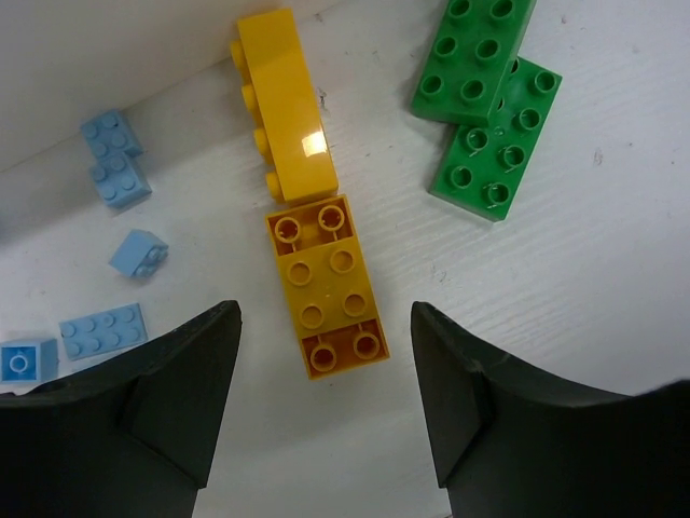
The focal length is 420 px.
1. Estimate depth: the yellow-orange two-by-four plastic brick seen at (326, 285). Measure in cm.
15.4
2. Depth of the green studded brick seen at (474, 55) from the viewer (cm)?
15.5
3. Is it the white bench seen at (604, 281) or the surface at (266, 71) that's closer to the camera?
surface at (266, 71)
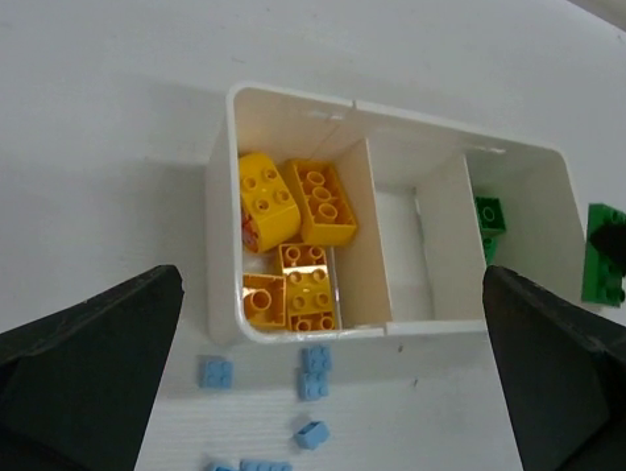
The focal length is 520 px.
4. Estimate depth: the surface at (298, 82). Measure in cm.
41.9
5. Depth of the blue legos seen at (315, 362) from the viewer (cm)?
34.0
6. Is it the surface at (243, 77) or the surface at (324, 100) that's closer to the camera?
surface at (324, 100)
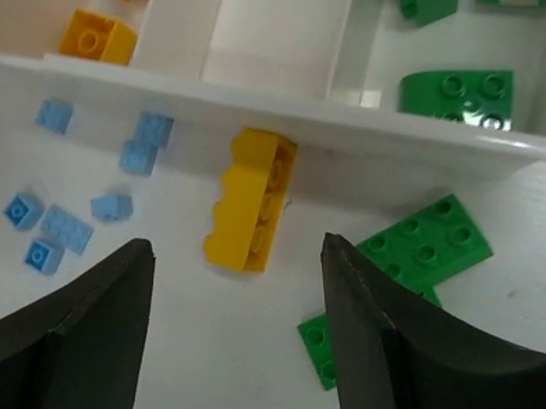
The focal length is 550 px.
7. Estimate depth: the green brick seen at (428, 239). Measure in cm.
23.8
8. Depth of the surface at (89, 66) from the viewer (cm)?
20.6
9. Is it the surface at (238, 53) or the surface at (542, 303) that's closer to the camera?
surface at (542, 303)
